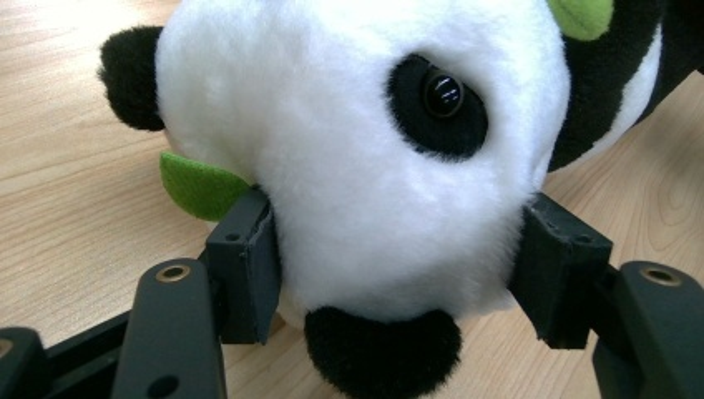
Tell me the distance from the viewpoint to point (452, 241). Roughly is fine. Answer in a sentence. It's 0.08 m away.
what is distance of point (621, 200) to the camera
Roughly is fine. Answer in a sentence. It's 0.23 m away.
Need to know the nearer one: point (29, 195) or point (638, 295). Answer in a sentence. Point (638, 295) is closest.
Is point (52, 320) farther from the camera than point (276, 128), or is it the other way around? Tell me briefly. Point (52, 320), I'd say.
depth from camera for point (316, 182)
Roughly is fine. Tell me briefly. Somewhere near 0.09 m.
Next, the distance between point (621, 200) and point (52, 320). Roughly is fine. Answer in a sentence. My estimate is 0.30 m.
